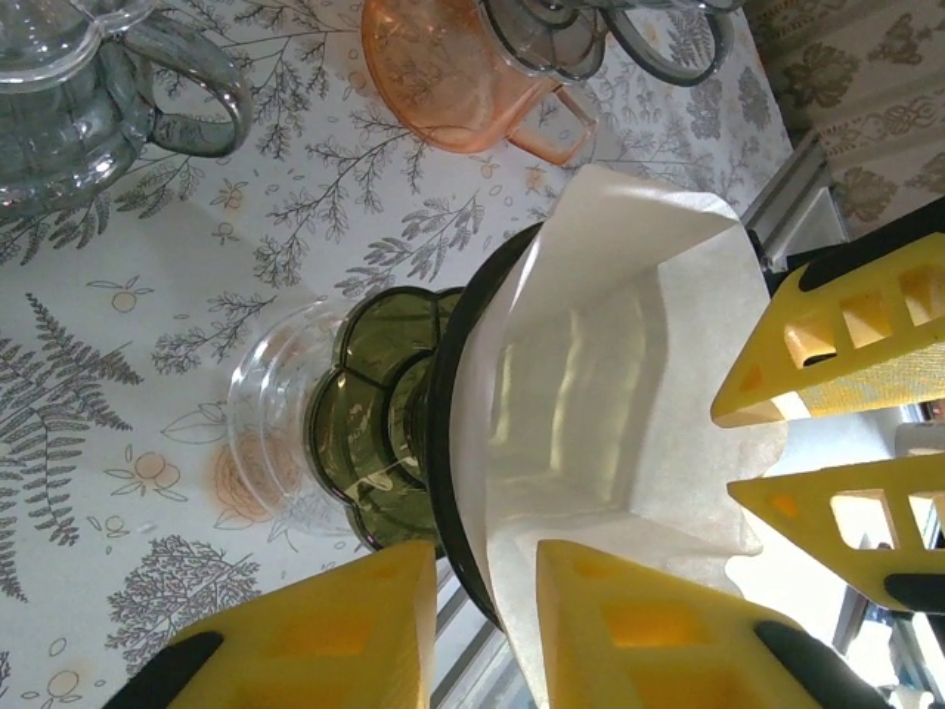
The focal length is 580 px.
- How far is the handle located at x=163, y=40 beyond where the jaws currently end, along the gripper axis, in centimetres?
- 12.1 centimetres
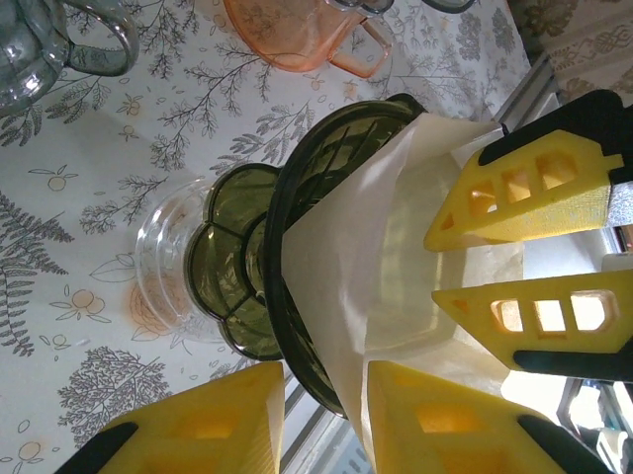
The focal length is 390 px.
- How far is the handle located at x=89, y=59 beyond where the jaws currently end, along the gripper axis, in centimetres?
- 15.8 centimetres
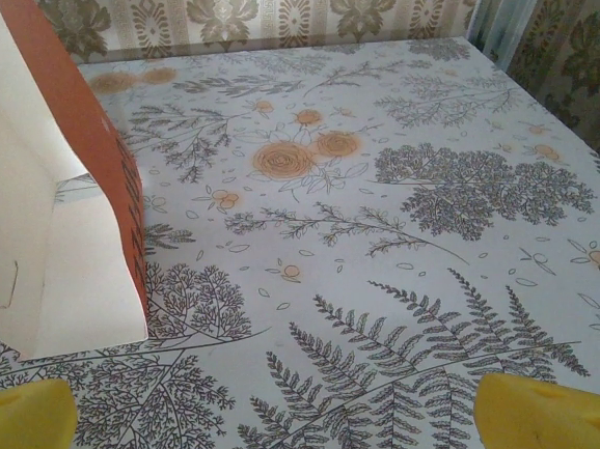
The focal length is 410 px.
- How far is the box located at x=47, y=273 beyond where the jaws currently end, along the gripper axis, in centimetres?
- 11.4 centimetres
